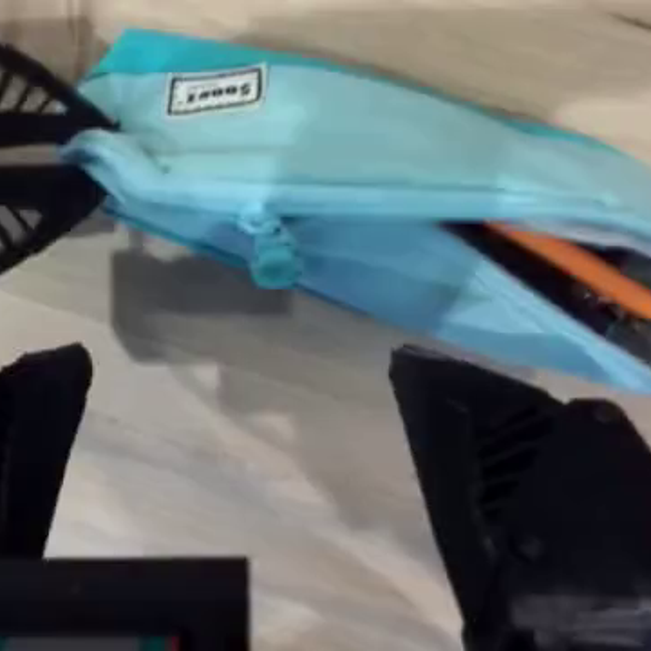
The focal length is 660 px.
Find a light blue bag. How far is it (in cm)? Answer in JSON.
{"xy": [411, 172], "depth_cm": 18.0}
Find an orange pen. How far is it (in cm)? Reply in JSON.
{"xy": [574, 272], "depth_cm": 22.5}
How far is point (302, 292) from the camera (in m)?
0.29
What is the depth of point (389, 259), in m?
0.20
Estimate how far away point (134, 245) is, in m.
0.30
